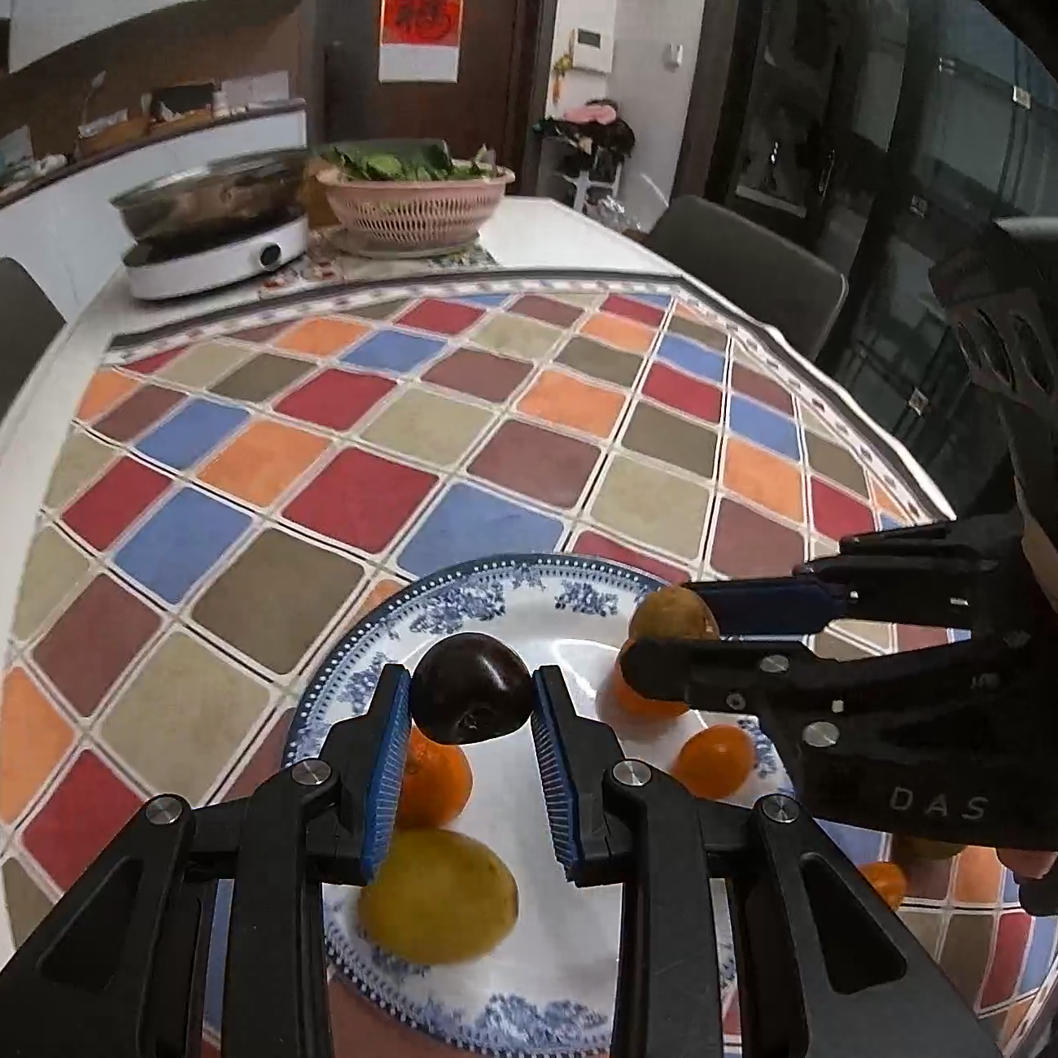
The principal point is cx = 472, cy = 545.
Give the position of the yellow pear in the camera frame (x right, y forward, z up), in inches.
(-0.4, 4.6, -3.8)

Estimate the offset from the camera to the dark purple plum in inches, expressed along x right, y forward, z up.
(0.0, 4.0, -1.1)

